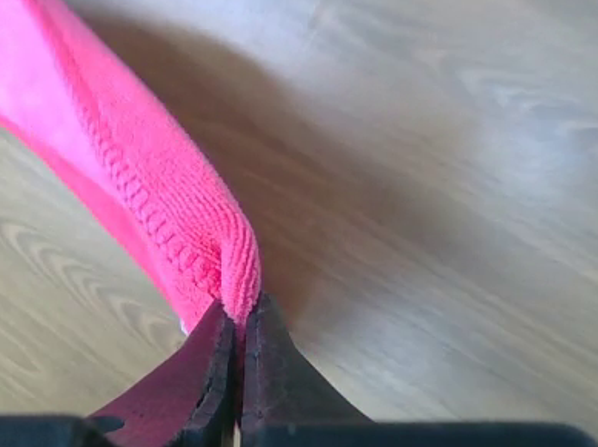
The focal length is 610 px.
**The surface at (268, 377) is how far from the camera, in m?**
0.092

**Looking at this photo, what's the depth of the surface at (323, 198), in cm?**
33.5

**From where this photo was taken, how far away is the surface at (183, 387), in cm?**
8.7

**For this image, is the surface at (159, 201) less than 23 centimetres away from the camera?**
Yes

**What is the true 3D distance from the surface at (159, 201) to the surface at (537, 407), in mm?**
252

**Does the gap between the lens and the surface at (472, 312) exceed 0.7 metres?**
No

